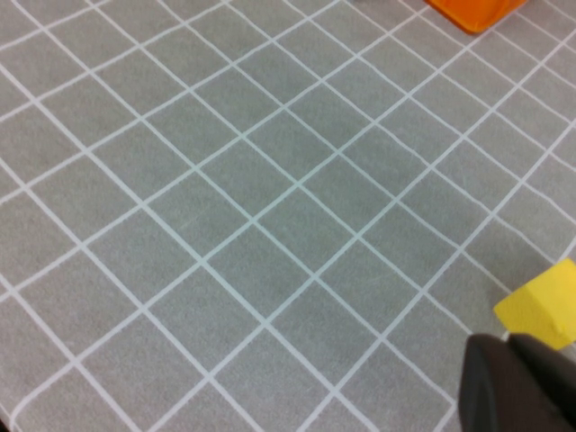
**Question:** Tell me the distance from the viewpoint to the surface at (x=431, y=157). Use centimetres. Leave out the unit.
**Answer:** 36.1

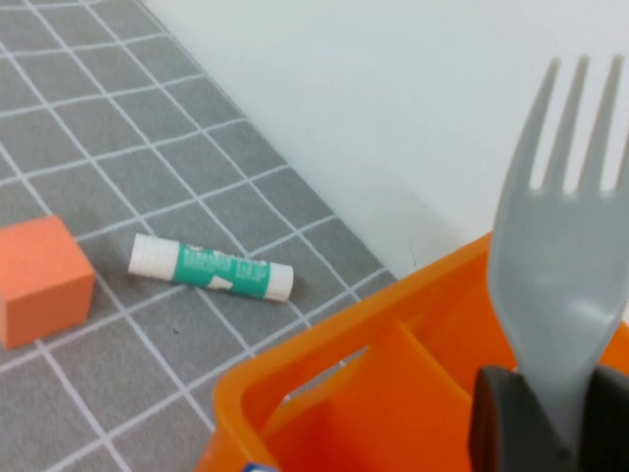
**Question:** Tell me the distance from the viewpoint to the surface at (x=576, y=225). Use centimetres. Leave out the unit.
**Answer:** 12.5

